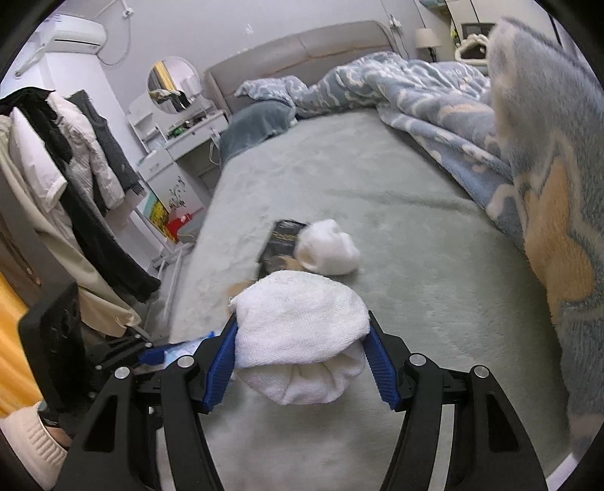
**Question:** Tell me the distance from the viewpoint to point 182,251. Use a full sentence.
**Answer:** The distance between the lens and point 182,251 is 137.6 cm.

**Question:** Depth order question: does point 393,192 come after point 296,214 going away from the camera?
**Answer:** no

**Question:** I want to know how far point 203,343 is from the camera. Use a full sentence.
**Answer:** The distance from the camera to point 203,343 comes out to 8.8 cm.

**Question:** how far is it point 393,192 to point 182,251
Use a full sentence.
**Answer:** In the real scene, point 393,192 and point 182,251 are separated by 141.3 cm, point to point.

**Question:** What depth does the camera see point 117,165 at? Use a full sentence.
**Answer:** The distance between the lens and point 117,165 is 79.0 cm.

**Question:** What is the depth value of point 178,321? Use a full sentence.
**Answer:** Measured from the camera, point 178,321 is 28.4 cm away.

**Question:** How far away from the viewer does point 252,180 sit? Use a full sentence.
**Answer:** The distance from the camera to point 252,180 comes out to 55.6 cm.

